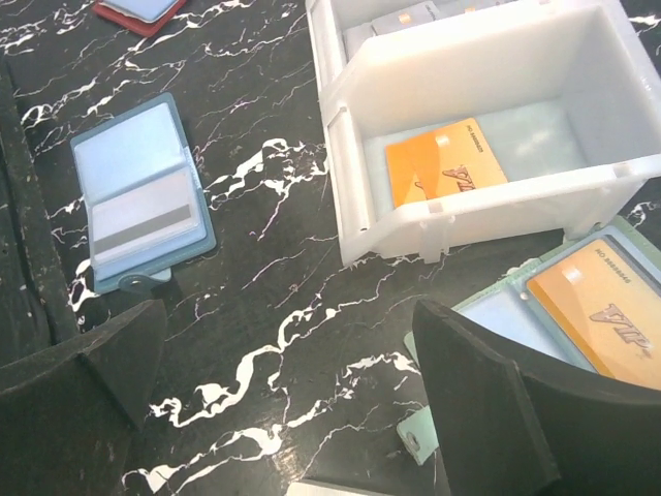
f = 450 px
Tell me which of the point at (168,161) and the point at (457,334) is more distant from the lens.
the point at (168,161)
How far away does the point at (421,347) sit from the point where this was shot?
144 mm
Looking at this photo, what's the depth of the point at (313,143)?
361 mm
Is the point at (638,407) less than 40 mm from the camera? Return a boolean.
false
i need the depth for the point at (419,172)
330 mm
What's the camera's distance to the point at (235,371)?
300 mm
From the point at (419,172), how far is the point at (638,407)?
285 mm
